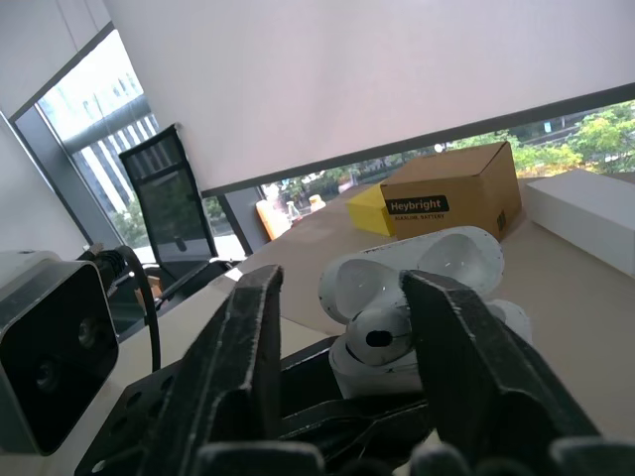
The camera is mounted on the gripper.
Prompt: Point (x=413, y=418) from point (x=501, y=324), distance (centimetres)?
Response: 4.2 centimeters.

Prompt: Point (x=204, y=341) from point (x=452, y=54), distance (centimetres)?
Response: 79.5 centimeters.

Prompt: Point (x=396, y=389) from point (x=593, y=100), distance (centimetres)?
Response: 73.8 centimeters.

